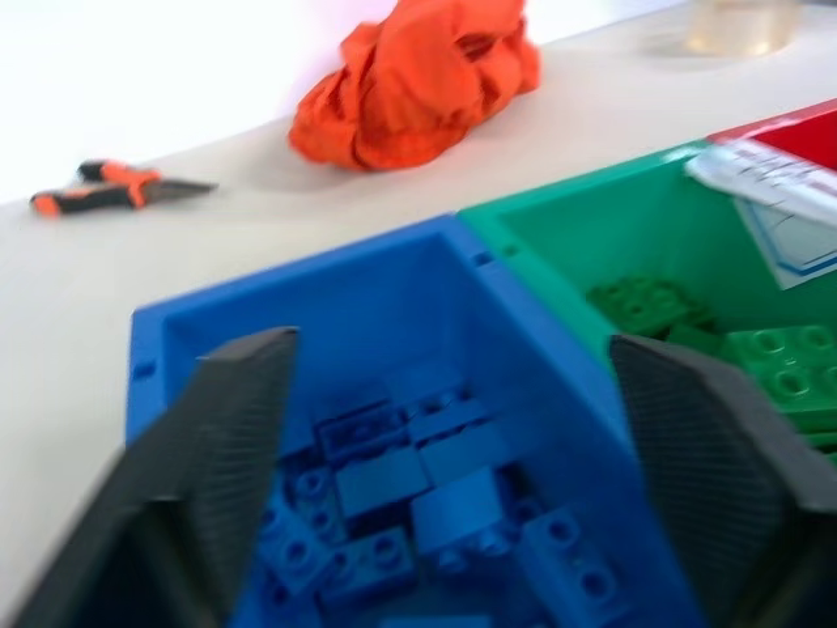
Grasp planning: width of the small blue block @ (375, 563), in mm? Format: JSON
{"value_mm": 17}
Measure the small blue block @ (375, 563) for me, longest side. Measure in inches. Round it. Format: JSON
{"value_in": 1}
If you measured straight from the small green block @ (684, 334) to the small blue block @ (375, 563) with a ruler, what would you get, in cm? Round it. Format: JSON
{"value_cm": 15}
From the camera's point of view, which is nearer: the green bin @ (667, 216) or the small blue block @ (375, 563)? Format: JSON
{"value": "small blue block"}
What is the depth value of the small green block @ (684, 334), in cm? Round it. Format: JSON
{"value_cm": 22}
